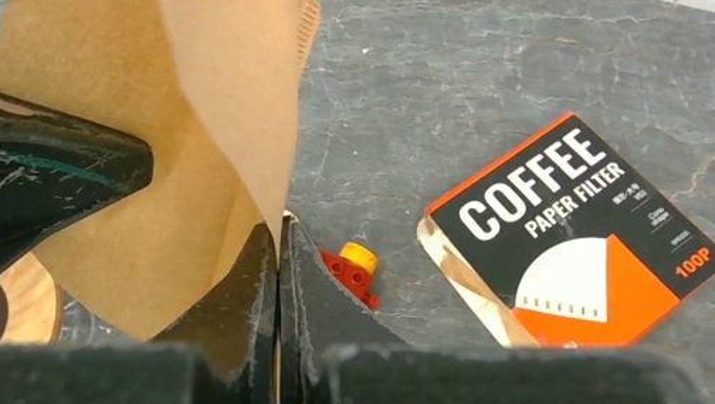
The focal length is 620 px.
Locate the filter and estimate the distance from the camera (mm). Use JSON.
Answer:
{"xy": [156, 65], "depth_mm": 117}

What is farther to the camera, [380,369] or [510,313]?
[510,313]

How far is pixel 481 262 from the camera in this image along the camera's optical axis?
399 mm

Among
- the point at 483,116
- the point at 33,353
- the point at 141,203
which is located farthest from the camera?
the point at 483,116

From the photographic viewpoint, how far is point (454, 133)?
495mm

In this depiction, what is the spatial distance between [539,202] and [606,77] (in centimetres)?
16.3

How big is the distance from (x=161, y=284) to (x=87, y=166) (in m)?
0.041

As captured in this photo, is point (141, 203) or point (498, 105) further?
point (498, 105)

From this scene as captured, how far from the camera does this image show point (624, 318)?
1.271 ft

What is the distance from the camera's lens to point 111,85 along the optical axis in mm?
118

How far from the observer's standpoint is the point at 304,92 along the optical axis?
50.8 cm

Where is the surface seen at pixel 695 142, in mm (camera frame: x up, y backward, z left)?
(46, -492, -254)

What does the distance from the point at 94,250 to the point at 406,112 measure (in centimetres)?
38.0

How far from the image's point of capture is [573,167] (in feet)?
1.387

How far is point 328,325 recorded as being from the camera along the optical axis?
86mm

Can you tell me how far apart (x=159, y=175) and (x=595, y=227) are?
0.332 m

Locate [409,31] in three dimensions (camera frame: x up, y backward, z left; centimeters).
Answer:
(14.7, -53.0, -4.4)

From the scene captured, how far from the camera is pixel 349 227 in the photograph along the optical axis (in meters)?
0.467
